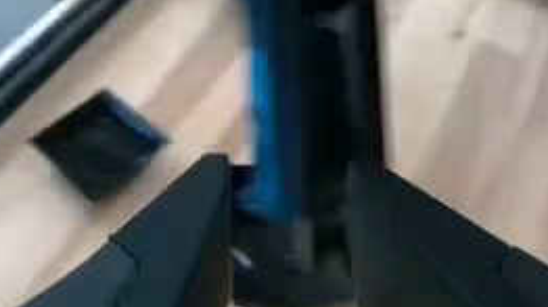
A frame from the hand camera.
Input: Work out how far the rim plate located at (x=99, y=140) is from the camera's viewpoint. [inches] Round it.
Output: 17 inches, roughly.
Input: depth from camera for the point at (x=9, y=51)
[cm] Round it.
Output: Roughly 45 centimetres.
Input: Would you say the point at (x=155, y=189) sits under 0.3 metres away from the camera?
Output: No.
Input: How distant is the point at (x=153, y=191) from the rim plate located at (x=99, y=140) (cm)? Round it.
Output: Straight line: 5 centimetres.
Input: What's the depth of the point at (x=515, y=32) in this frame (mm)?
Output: It's about 525 millimetres away.
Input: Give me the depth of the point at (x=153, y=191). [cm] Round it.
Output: Around 41 centimetres.
